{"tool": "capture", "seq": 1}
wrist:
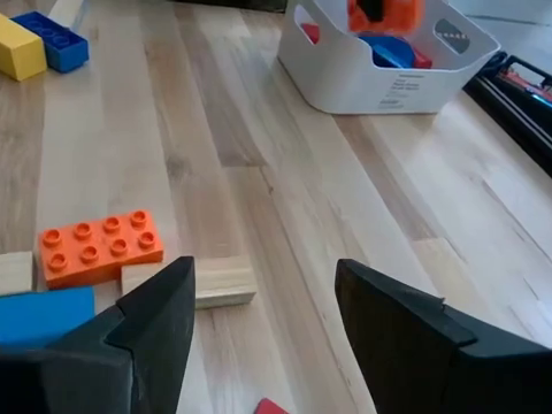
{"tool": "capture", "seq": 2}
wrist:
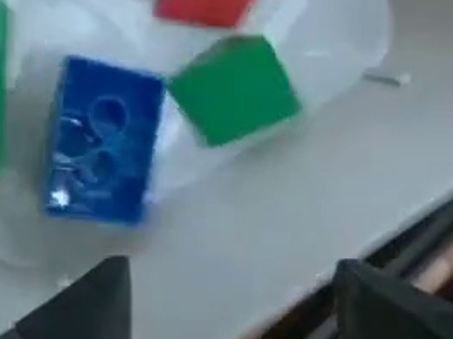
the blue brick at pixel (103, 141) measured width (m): 0.031
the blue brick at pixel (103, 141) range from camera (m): 0.162
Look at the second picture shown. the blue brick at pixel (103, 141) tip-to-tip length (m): 0.045
